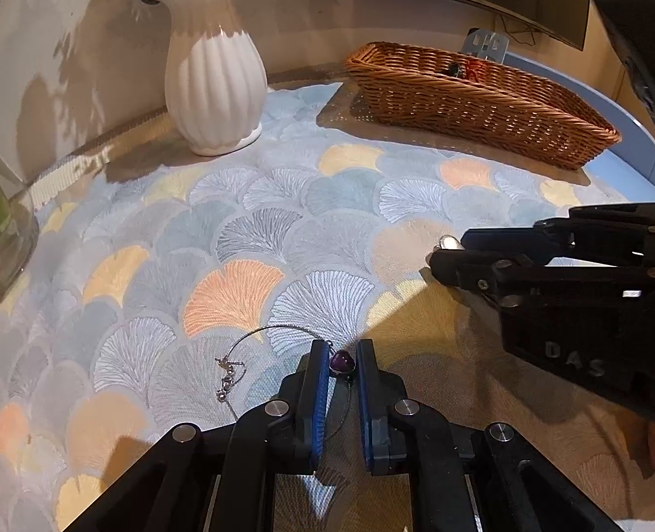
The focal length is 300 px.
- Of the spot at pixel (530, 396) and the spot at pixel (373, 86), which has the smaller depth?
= spot at pixel (530, 396)
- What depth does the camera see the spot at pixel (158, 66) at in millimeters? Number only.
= 253
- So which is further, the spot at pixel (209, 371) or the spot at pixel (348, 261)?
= spot at pixel (348, 261)
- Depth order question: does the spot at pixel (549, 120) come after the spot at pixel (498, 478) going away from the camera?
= Yes
